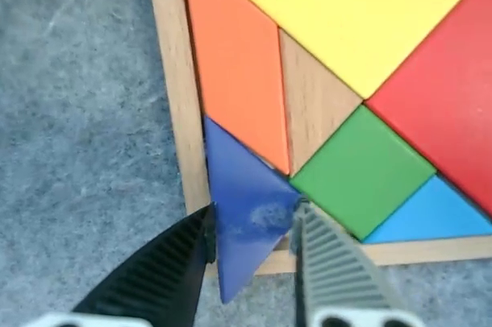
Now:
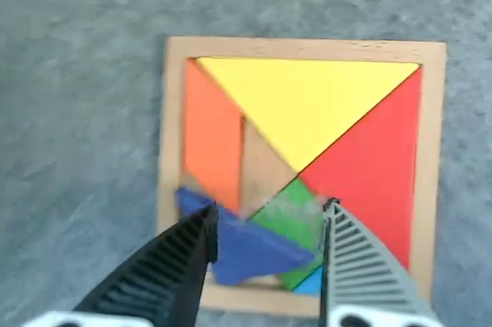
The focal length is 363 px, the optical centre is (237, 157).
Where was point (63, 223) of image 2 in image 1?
[36, 28]
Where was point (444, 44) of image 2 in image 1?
out of view
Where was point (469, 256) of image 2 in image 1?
out of view
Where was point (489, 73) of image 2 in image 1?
out of view
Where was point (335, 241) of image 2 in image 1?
on the gripper
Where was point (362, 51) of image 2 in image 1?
out of view
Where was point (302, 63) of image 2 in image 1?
out of view
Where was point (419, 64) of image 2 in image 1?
out of view
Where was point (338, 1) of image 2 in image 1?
out of view
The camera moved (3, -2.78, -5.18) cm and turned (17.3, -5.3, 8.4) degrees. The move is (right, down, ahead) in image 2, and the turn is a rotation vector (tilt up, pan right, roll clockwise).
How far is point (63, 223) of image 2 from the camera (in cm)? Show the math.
Match in image 1: (36, 28)
Lens distortion: small
With the camera's turn undone = (36, 28) rotated by (-17.3, 5.3, -8.4) degrees = (78, 171)
Disparity in y = 171 - 223 = -52 px
Pixels from centre = 171 - 157 = 14 px
Depth = (focal length * move down - pixels from centre * move ahead) / disparity = (363 * (-2.78) - 14 * (-5.18)) / (-52) = (-1009.14 - (-72.52)) / (-52) = -936.62 / (-52) = 18.0 cm
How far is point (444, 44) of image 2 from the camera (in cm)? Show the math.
Match in image 1: out of view, so can't triangulate
Depth by eye: about 16.0 cm
